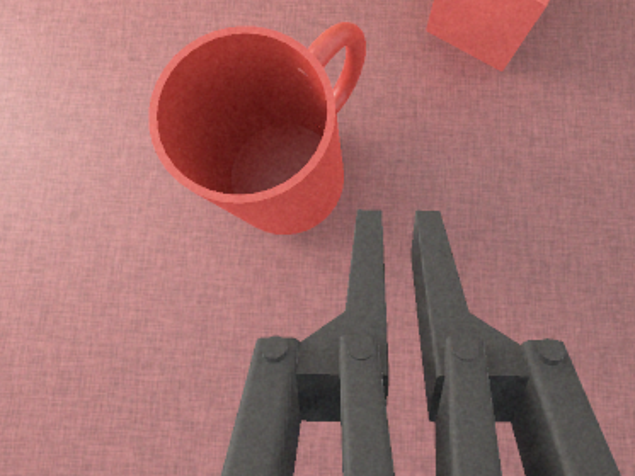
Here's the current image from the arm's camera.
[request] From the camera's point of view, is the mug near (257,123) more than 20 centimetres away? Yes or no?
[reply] yes
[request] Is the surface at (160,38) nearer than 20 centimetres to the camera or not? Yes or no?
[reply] no
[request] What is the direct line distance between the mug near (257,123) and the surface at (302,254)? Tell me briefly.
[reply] approx 7.9 centimetres
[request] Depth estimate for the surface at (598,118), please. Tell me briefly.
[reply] 28.4 centimetres or so.
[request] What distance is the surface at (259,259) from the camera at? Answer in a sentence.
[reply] That's 29.3 centimetres.
